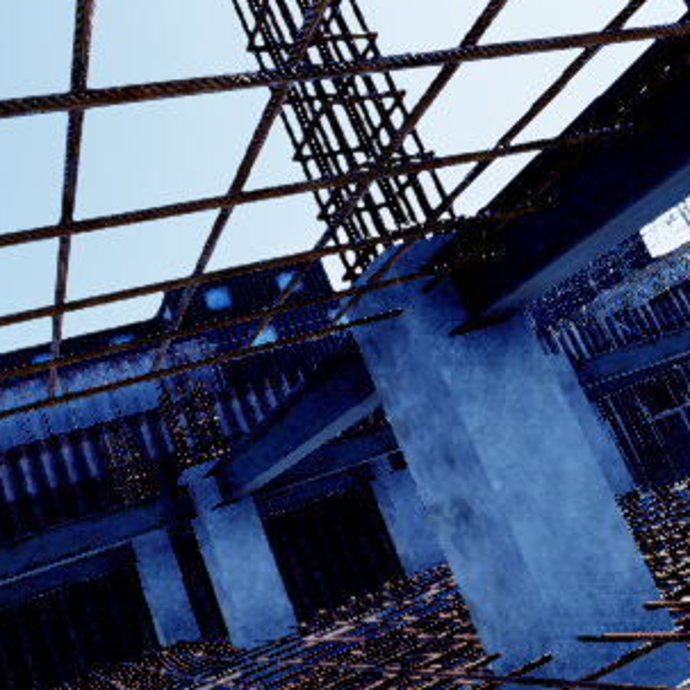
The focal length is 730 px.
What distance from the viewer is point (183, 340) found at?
21.5 meters

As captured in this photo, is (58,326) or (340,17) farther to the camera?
(340,17)

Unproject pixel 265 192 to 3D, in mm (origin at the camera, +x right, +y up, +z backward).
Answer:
(-224, 398, -1951)

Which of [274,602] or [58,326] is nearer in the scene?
[58,326]

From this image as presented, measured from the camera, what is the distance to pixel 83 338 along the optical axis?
83.1 feet

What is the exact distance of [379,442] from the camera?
9.31 meters

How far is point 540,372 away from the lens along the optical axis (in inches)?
149

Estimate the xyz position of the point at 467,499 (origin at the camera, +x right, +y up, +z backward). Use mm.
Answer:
(563, -760, -3605)

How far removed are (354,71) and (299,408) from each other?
422 centimetres

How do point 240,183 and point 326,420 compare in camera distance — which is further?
point 326,420

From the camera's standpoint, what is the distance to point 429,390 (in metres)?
3.67

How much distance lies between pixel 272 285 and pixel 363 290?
928 inches

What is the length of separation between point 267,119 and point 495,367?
7.44 feet

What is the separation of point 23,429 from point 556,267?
18.4 m

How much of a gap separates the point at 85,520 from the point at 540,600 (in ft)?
18.5

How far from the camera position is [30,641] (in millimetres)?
14792

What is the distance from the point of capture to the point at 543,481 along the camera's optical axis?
355 cm

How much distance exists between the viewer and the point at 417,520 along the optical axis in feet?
47.3

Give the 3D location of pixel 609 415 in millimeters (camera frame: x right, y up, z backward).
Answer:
(9554, -2776, -28981)

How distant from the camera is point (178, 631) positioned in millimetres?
11807

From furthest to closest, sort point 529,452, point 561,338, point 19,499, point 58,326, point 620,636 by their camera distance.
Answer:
point 561,338, point 19,499, point 529,452, point 620,636, point 58,326

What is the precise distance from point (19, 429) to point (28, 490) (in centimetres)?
330

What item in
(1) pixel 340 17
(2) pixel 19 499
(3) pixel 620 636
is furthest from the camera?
(2) pixel 19 499
